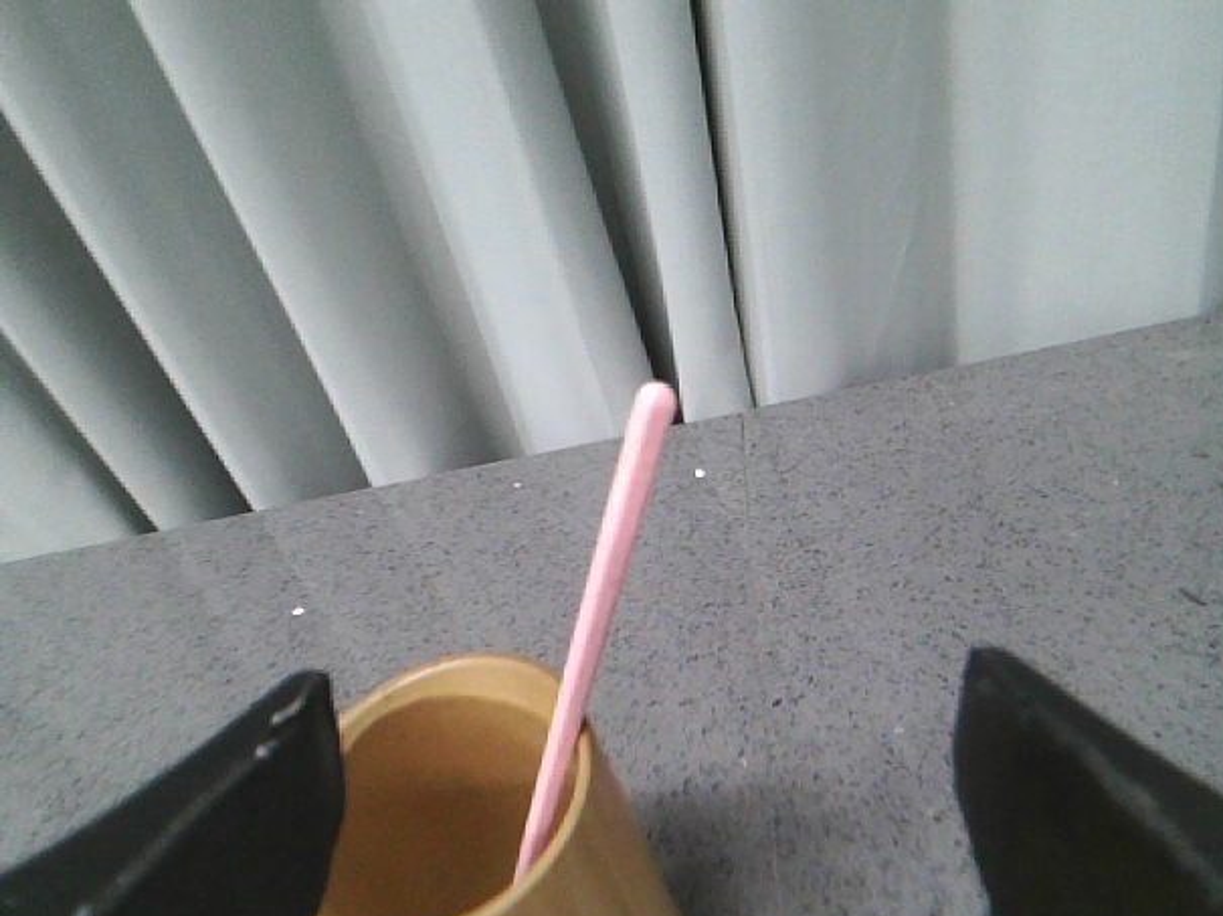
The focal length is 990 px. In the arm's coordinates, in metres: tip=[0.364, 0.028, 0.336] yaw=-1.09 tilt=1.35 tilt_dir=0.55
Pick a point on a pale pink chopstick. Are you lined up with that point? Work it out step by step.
Pale pink chopstick: at (653, 403)
Going straight down, the gripper lands: below the image
Error right in the image ≈ -0.003 m
Error up in the image ≈ 0.088 m
Image right, in the arm's axes = (cos(yaw), sin(yaw)) = (cos(-1.09), sin(-1.09)) = (0.462, -0.887)
Image up, in the arm's axes = (-sin(yaw), cos(yaw)) = (0.887, 0.462)
Move = error right × image right + error up × image up = -0.003 × (0.462, -0.887) + 0.088 × (0.887, 0.462) = (0.077, 0.043) m
Goal = tip + move = (0.364, 0.028) + (0.077, 0.043) = (0.441, 0.071) m
Length of the move = √(0.077² + 0.043²) = 0.088 m
Lined up (within 0.02 m)? 0.088 ≥ 0.02, so no
